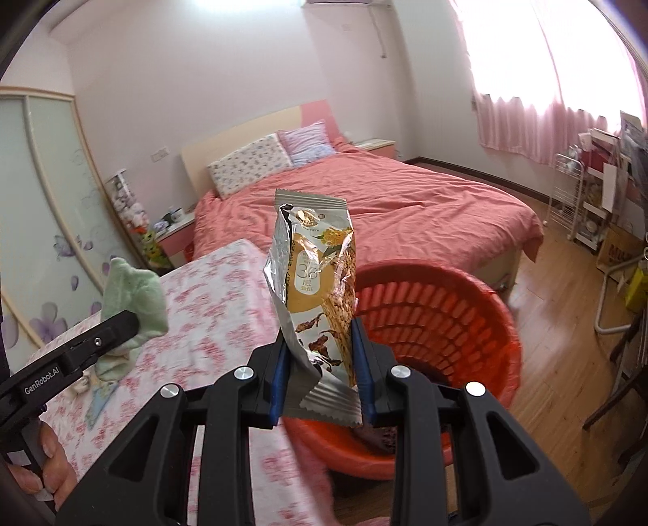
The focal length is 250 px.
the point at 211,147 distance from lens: 73.9 inches
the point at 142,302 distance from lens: 5.1 inches
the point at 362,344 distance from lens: 3.7 inches
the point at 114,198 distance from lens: 62.1 inches
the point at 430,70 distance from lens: 74.2 inches
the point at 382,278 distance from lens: 13.8 inches
